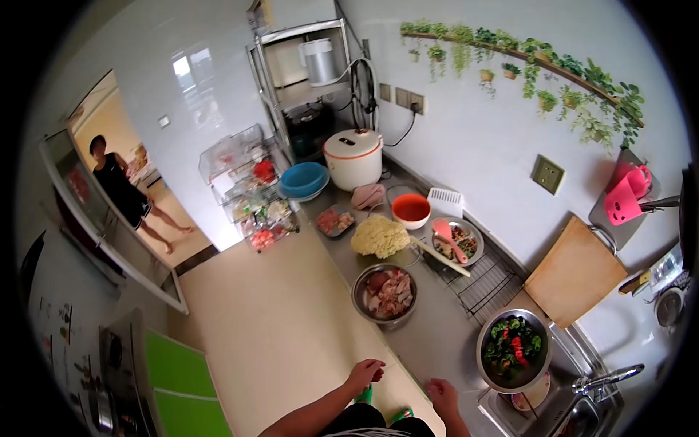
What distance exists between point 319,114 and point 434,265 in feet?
3.71

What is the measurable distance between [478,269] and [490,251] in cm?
9.4

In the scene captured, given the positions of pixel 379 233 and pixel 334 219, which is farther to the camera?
pixel 334 219

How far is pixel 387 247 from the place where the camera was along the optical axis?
0.70 meters

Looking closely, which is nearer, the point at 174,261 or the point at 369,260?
the point at 369,260

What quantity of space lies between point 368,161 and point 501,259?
66.2cm

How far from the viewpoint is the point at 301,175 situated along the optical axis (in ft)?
3.43

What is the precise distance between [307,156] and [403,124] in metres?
0.49

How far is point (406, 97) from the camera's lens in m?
0.79

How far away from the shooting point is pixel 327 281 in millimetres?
1628

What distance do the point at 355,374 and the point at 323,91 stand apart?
120.3 cm

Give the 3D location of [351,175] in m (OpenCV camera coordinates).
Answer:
(-0.019, -0.186, 0.930)

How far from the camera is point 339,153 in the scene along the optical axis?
903 millimetres

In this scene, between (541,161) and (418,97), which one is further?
(418,97)

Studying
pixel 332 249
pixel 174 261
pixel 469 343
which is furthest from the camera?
pixel 174 261

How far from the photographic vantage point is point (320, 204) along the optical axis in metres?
1.08

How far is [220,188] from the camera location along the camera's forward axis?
1.28 m

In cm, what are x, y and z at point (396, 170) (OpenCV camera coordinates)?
(20.5, -25.4, 111.9)

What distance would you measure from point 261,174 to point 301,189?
574 mm

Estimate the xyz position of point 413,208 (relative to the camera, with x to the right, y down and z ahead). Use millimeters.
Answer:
(217, -42, 833)

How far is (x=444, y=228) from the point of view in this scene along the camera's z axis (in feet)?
2.62

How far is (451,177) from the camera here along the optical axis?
2.711 ft

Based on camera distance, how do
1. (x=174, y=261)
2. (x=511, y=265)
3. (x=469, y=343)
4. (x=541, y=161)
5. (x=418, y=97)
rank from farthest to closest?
(x=174, y=261) → (x=418, y=97) → (x=511, y=265) → (x=469, y=343) → (x=541, y=161)
